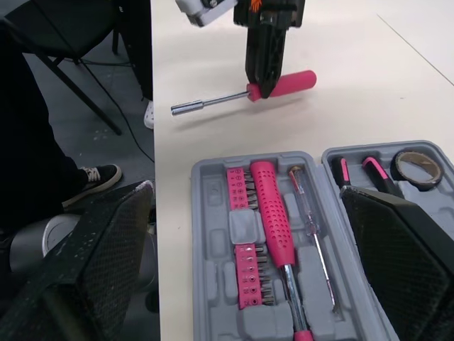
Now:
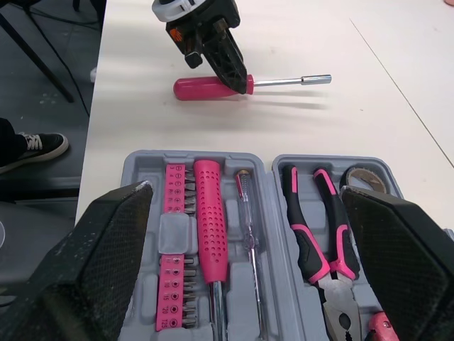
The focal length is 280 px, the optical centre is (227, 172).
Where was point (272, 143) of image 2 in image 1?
[317, 140]
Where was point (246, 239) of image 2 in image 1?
[307, 227]
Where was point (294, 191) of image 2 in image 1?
[346, 179]
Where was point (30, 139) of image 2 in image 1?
[90, 172]
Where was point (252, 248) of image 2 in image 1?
[315, 233]
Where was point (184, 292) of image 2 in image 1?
[259, 275]
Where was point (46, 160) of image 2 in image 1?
[104, 189]
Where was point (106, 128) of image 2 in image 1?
[169, 146]
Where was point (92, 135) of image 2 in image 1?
[159, 153]
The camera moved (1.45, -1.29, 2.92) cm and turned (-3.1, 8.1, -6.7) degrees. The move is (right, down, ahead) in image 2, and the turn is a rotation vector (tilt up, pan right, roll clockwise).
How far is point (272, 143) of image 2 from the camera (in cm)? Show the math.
Same point in image 1: (317, 140)
Lens distortion: small
With the camera's turn undone = (317, 140) rotated by (3.1, -8.1, 6.7) degrees = (279, 134)
Parallax in y = 134 - 143 = -9 px, too small to triangulate
Depth by eye ≈ 28.7 cm
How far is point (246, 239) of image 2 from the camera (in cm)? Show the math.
Same point in image 1: (307, 227)
Lens distortion: small
With the camera's turn undone = (307, 227) rotated by (3.1, -8.1, 6.7) degrees = (259, 216)
Parallax in y = 216 - 239 = -23 px
Pixels from centre = 216 - 172 = 44 px
Depth = (focal length × move down - pixels from centre × move ahead) / parallax = (280 × (-1.29) - 44 × 2.92) / (-23) = (-361.2 - 128.48) / (-23) = -489.68 / (-23) = 21.3 cm
